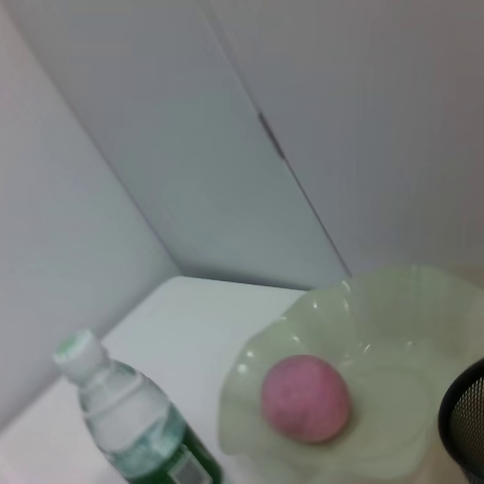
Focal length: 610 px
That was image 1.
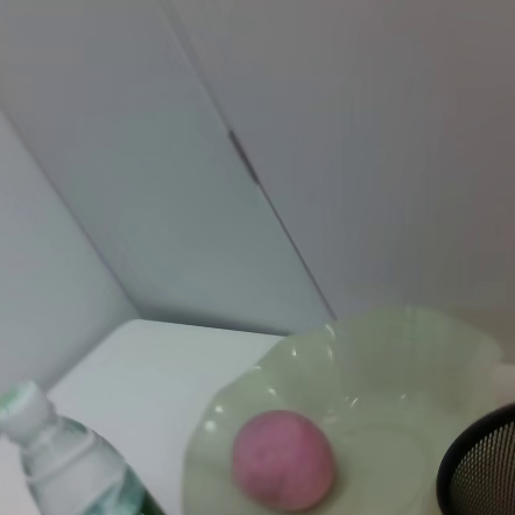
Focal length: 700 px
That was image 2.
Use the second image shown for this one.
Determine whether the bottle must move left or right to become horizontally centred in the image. right
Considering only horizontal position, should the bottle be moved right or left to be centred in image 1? right
